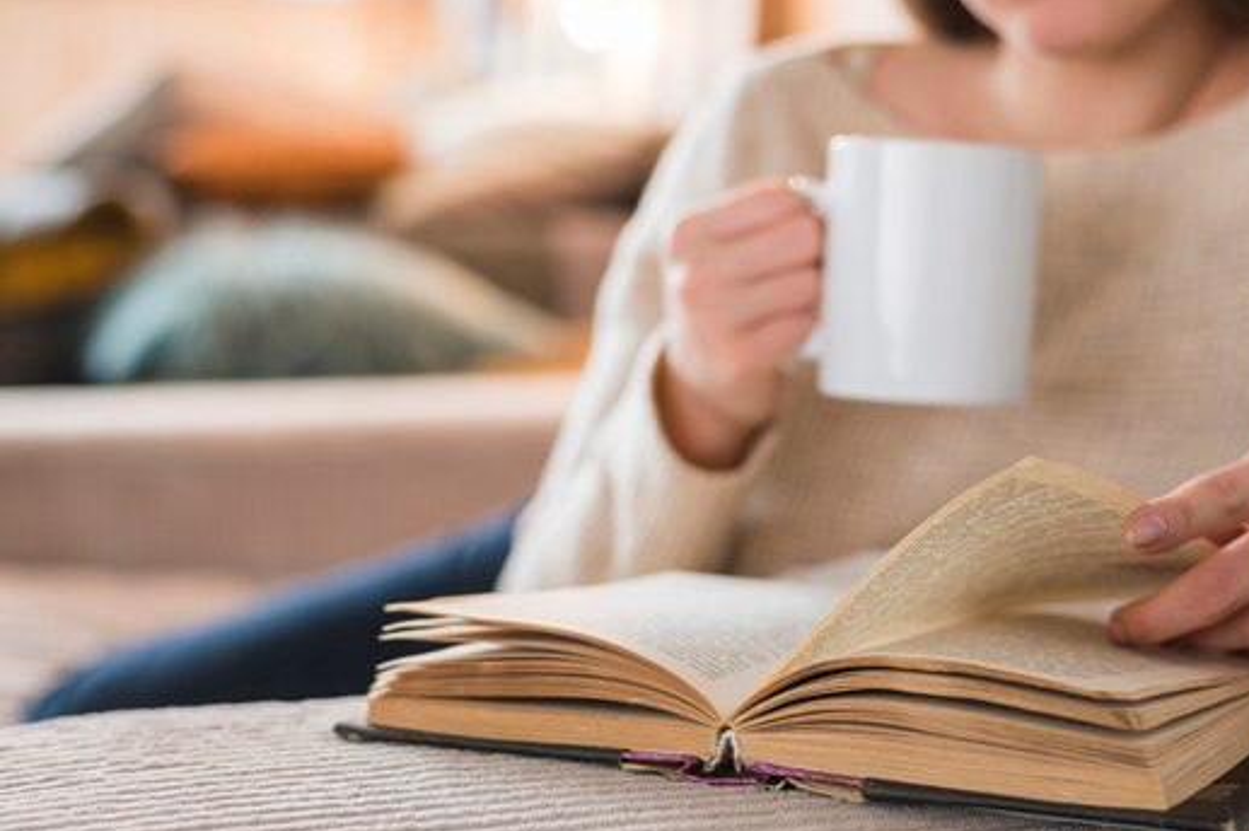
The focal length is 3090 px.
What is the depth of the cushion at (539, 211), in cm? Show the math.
Endpoints: (379, 191), (596, 288)
Physical span ~ 25.8 cm
Span in the image = sqrt((596 - 379)**2 + (288 - 191)**2) = 238 px
Distance from the camera = focal length * physical span / span in the image = 3090 * 25.8 / 238 = 335.0 cm
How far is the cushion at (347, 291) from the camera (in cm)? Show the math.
Endpoints: (86, 339), (556, 327)
Physical span ~ 36.7 cm
Span in the image = sqrt((556 - 86)**2 + (339 - 327)**2) = 470 px
Distance from the camera = focal length * physical span / span in the image = 3090 * 36.7 / 470 = 241.3 cm
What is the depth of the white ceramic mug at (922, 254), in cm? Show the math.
Endpoints: (922, 140), (922, 405)
Physical span ~ 10.2 cm
Span in the image = 405 - 140 = 265 px
Distance from the camera = focal length * physical span / span in the image = 3090 * 10.2 / 265 = 118.9 cm
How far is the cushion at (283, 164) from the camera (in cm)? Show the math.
Endpoints: (158, 157), (405, 161)
Physical span ~ 29.3 cm
Span in the image = sqrt((405 - 158)**2 + (161 - 157)**2) = 247 px
Distance from the camera = focal length * physical span / span in the image = 3090 * 29.3 / 247 = 366.5 cm
